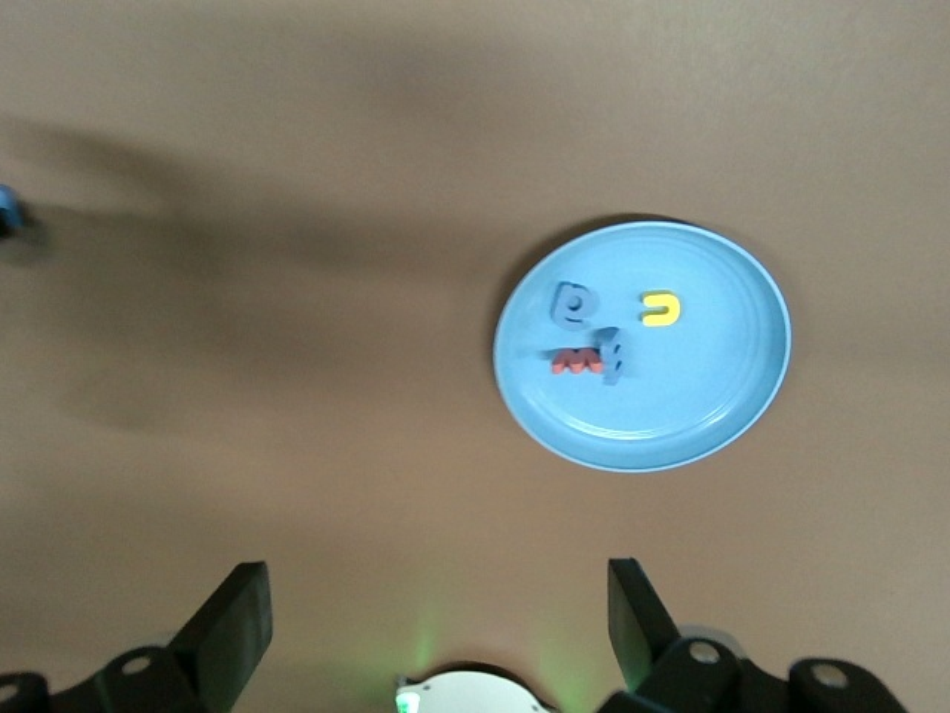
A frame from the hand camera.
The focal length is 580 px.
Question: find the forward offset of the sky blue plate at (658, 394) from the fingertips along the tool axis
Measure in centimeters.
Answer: 27 centimeters along the approach axis.

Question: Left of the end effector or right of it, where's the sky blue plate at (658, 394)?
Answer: The sky blue plate at (658, 394)? right.

